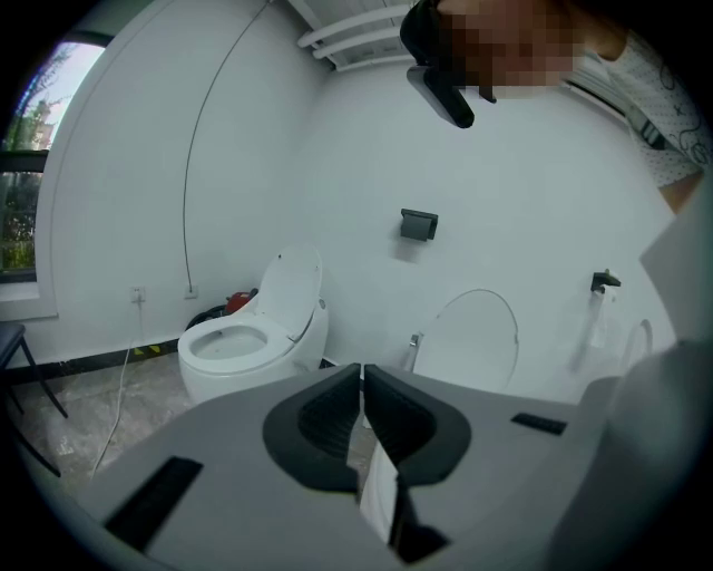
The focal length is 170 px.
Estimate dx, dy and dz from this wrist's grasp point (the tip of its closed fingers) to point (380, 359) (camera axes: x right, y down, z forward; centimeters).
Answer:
(12.8, 39.4, 82.2)

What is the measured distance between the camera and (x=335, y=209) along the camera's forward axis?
3.320 ft

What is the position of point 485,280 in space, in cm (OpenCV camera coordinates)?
(61.8, -1.5, 69.9)

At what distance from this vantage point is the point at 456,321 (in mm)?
523

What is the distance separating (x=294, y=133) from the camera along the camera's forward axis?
1050 mm

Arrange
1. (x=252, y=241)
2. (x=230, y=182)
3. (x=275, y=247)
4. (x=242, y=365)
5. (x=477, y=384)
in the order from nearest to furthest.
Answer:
(x=242, y=365)
(x=477, y=384)
(x=230, y=182)
(x=252, y=241)
(x=275, y=247)

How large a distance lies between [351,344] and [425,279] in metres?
0.579

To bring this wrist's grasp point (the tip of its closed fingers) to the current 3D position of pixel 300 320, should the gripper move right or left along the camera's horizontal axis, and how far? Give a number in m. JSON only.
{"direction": "left", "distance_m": 0.243}

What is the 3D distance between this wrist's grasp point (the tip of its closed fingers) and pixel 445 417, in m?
0.065

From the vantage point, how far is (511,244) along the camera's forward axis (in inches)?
24.93

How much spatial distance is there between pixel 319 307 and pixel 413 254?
1.761 feet

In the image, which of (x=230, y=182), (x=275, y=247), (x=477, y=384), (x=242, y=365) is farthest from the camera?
(x=275, y=247)

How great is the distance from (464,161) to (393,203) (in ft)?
1.507

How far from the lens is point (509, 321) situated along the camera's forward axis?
1.464 ft

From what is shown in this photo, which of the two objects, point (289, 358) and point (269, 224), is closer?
point (289, 358)

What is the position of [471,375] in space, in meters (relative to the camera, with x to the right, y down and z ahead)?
(0.409, 0.329, 0.490)

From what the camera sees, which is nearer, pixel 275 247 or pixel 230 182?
pixel 230 182

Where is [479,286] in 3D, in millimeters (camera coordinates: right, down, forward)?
(593, 12, 712)

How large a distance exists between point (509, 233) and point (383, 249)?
2.147 ft

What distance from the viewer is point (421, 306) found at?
83.2 cm

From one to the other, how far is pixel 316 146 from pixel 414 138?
732 millimetres

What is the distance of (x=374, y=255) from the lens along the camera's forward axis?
36.37 inches

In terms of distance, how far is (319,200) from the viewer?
106.2 cm

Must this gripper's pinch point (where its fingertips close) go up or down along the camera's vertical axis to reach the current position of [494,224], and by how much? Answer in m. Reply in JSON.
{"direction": "up", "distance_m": 0.341}

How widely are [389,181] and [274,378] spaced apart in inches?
42.92

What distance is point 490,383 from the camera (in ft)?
1.515

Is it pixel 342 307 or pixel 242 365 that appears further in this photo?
pixel 342 307
